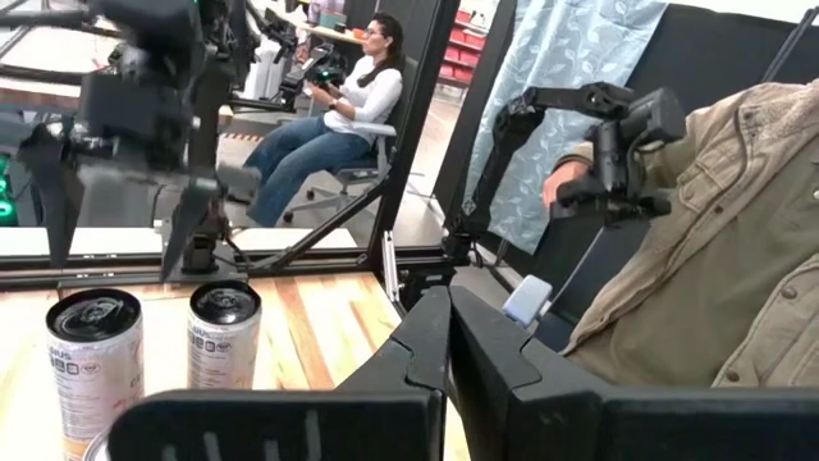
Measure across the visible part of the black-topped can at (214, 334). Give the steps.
Real span: about 5.3 cm
Opposite edges: (188, 334), (257, 334)
Apparent span = 257 - 188 = 69 px
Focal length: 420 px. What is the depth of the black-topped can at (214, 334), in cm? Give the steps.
Depth = focal length * real span / apparent span = 420 * 5.3 / 69 = 32.3 cm
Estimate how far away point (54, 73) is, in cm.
142.0
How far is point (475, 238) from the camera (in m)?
1.05
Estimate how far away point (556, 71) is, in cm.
217.5
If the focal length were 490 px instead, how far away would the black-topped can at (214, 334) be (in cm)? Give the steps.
Depth = focal length * real span / apparent span = 490 * 5.3 / 69 = 37.6 cm
